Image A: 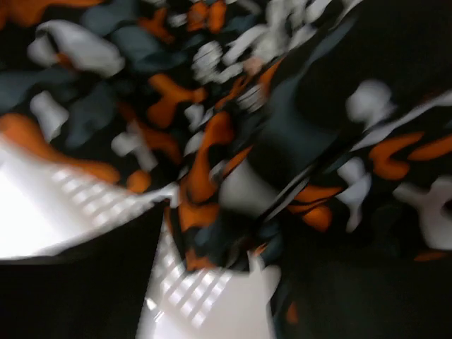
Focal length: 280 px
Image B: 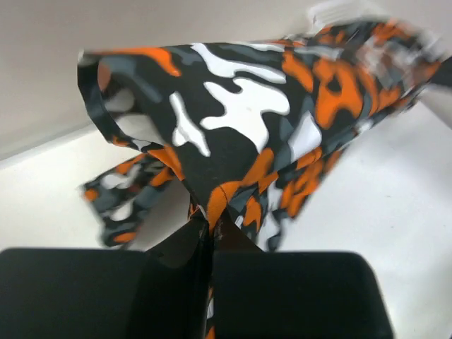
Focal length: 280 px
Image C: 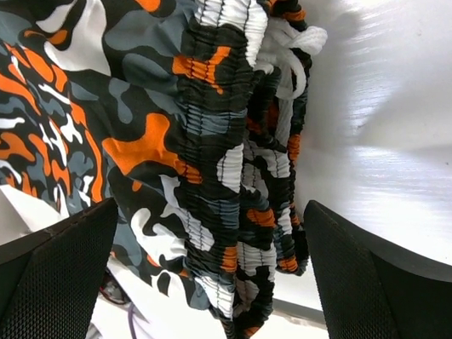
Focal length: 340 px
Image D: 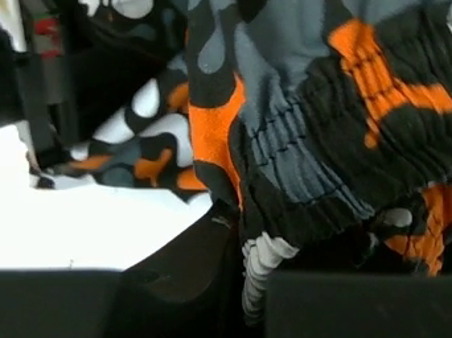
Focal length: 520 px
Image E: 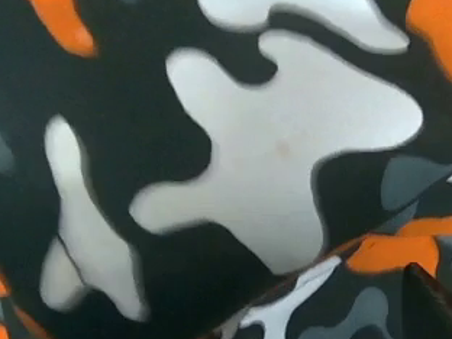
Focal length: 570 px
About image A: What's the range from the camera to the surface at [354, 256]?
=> 2.8 inches
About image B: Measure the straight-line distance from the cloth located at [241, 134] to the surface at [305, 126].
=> 2.1 inches
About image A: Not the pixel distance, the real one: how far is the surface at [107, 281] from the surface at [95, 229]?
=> 5.0 inches
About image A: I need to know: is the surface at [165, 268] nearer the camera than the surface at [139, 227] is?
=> No
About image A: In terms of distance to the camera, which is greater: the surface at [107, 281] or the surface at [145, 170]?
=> The surface at [145, 170]
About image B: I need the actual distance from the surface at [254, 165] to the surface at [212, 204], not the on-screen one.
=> 1.2 inches
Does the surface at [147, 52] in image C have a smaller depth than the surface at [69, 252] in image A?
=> No
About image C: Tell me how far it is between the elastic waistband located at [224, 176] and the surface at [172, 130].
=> 1.1 inches
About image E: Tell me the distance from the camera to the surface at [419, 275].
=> 4.9 inches
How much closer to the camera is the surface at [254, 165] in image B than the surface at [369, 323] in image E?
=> 1.9 inches
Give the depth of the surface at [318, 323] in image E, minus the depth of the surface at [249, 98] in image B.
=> 1.4 inches
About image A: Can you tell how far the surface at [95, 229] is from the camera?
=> 7.2 inches
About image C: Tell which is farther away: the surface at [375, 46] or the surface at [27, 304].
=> The surface at [375, 46]
